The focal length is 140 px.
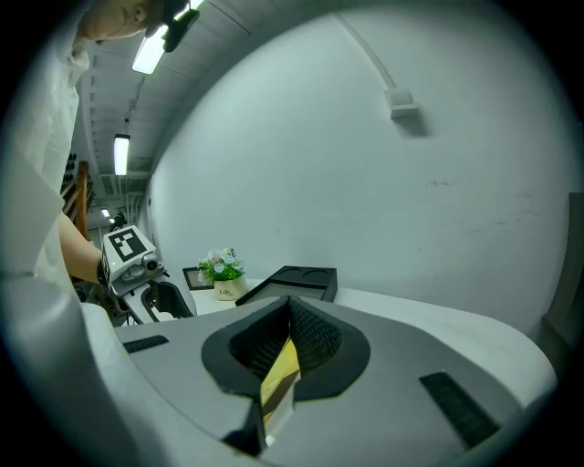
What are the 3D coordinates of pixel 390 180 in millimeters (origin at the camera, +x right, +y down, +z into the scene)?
(294, -150, 345)

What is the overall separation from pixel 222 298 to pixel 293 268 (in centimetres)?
28.8

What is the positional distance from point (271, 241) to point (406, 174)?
54.5 centimetres

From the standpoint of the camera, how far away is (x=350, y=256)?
0.437 m

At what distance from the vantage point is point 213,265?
0.434m

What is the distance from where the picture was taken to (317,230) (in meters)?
0.484

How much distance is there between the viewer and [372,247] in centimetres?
39.8

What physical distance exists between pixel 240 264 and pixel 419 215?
1.907 feet

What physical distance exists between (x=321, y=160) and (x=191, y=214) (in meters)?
1.056

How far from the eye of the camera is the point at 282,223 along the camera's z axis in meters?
0.551

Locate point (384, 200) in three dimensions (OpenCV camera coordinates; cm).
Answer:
(28.0, -9.1, 36.2)

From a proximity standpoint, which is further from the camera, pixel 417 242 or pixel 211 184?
pixel 211 184

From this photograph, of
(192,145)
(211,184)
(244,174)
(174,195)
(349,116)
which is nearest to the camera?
(349,116)

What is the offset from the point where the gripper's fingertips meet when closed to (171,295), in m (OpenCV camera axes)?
(-0.201, 0.061, 0.075)

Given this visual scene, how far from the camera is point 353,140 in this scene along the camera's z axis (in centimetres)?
37.4

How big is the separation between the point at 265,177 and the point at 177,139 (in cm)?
140.6

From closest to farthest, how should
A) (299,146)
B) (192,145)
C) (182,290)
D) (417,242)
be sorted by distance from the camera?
(182,290) < (417,242) < (299,146) < (192,145)

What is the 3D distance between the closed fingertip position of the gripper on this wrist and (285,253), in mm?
461

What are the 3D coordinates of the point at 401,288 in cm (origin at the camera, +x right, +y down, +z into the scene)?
(36.0, 19.0, 36.2)

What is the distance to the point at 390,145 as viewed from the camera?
0.324 meters

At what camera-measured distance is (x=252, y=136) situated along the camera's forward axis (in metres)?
0.564

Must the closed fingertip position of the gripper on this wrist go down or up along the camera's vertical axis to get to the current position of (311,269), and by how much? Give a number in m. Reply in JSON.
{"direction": "down", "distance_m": 0.081}

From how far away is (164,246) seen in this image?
5.450ft

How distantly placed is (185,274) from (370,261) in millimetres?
752

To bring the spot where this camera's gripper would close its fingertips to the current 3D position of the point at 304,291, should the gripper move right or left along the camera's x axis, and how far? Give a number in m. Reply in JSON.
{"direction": "right", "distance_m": 0.043}

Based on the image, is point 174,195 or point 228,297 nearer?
point 228,297

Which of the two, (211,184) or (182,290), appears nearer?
(182,290)
